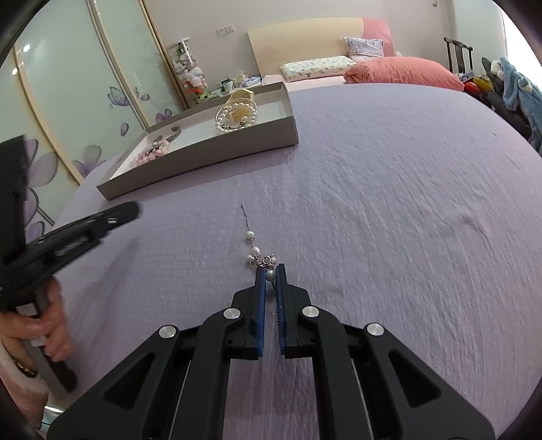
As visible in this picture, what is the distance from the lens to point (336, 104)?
0.28 meters

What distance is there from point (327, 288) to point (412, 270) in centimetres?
5.6

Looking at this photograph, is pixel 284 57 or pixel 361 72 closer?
pixel 361 72

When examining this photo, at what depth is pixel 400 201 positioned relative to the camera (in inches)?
5.49

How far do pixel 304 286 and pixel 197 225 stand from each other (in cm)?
10.8

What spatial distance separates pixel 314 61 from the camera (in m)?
1.47

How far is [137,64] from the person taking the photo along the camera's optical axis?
1103 millimetres

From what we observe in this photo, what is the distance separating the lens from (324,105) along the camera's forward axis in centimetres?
28.6

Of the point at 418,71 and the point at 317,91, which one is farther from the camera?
the point at 418,71

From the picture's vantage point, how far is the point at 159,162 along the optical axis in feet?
0.75

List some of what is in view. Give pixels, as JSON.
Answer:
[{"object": "pearl chain", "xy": [255, 250]}]

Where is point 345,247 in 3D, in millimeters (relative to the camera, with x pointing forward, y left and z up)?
(129, -48, -18)

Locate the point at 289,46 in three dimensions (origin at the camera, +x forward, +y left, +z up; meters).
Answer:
(1.500, -0.186, 1.671)

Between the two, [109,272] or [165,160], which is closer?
[109,272]

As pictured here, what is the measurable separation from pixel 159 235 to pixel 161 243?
12mm

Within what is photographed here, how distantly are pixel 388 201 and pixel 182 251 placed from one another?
0.557 feet

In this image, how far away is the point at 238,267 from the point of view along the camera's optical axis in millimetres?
140

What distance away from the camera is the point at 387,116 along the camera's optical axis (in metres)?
0.23
